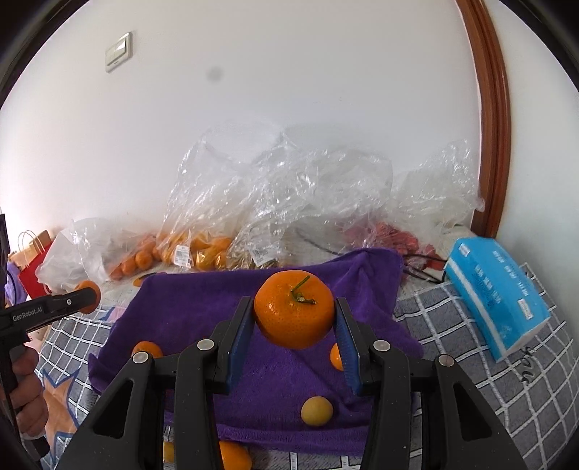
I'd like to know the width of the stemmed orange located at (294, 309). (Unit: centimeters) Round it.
4
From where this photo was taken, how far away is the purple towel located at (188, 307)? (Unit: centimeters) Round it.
28
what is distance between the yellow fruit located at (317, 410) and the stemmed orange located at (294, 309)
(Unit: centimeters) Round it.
11
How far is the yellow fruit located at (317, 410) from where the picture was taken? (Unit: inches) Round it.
6
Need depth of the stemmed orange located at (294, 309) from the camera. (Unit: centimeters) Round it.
10
